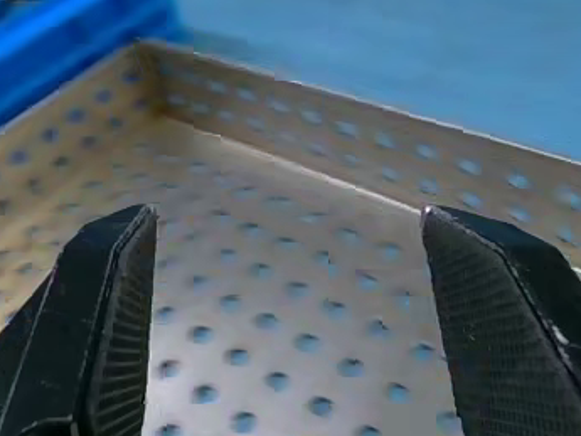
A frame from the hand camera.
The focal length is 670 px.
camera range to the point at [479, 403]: 0.087m
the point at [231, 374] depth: 0.195m
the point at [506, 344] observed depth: 0.079m
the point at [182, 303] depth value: 0.216m
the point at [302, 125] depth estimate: 0.251m
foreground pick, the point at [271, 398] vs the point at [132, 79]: the point at [271, 398]
